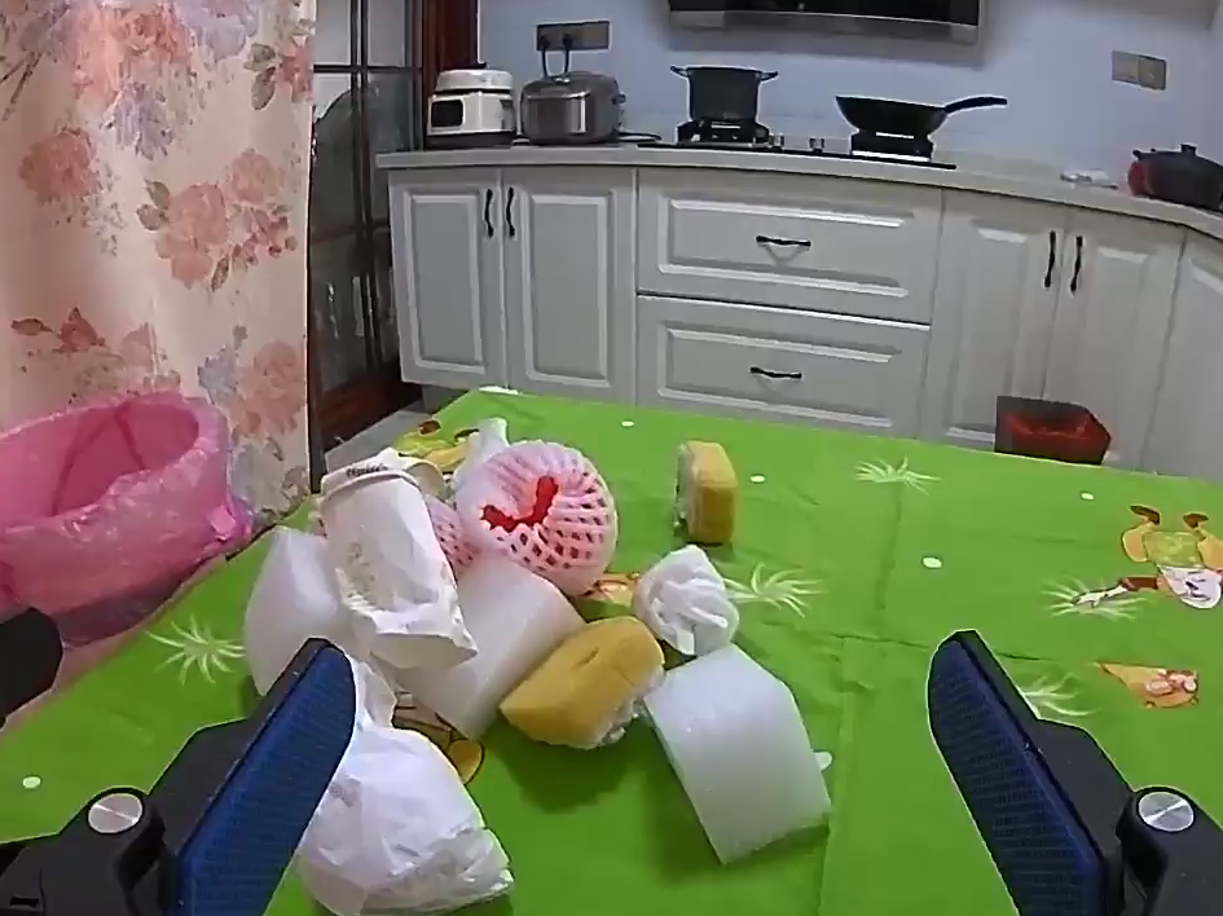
### Against the pink bag @ (x=82, y=514), is the yellow sponge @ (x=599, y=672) down or up in the picture?
Down.

### To bring the pink bag @ (x=82, y=514) to the tissue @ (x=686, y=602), should the robot move it toward the left or the right side of the image?
Right.

### When the pink bag @ (x=82, y=514) is moved to the yellow sponge, does it go right or left in the photo?
Right.

